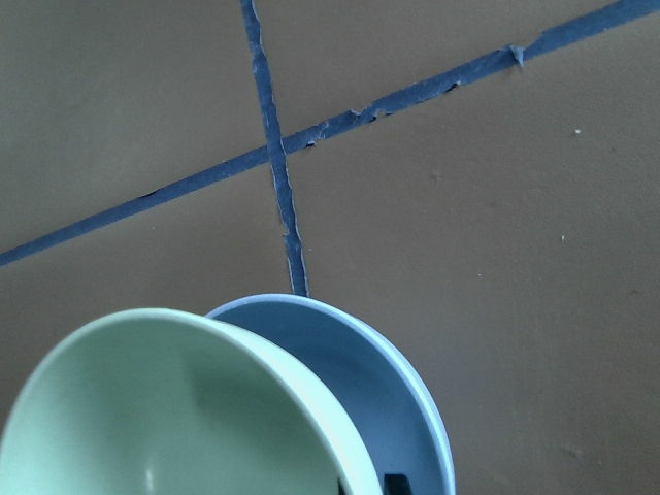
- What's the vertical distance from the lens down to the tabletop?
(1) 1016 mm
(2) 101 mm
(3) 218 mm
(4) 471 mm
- (3)
